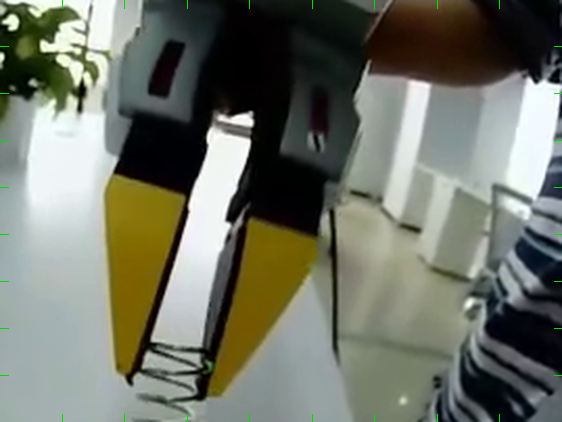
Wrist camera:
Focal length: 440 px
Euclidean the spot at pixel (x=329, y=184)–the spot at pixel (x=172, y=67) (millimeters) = 59
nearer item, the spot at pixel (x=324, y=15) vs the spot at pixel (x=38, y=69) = spot at pixel (x=324, y=15)
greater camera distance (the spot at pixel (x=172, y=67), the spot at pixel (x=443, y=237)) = spot at pixel (x=443, y=237)
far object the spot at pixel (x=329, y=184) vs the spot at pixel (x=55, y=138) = spot at pixel (x=55, y=138)
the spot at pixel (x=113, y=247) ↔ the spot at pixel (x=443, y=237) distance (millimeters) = 3881
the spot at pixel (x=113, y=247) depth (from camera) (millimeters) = 102
